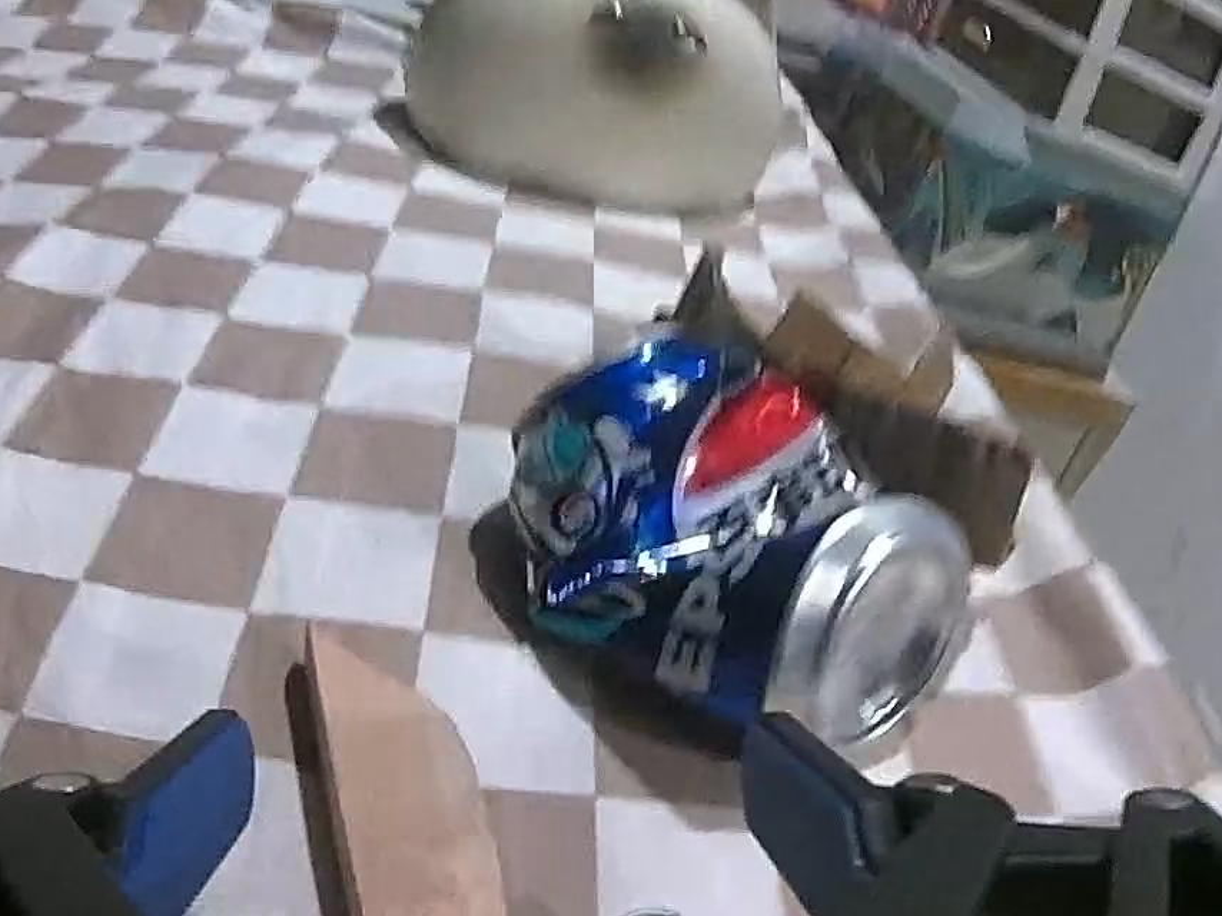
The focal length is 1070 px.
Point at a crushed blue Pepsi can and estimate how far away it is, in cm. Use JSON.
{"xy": [704, 534], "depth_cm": 21.6}
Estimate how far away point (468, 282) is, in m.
0.36
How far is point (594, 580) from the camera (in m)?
0.22
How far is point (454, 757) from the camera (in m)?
0.19
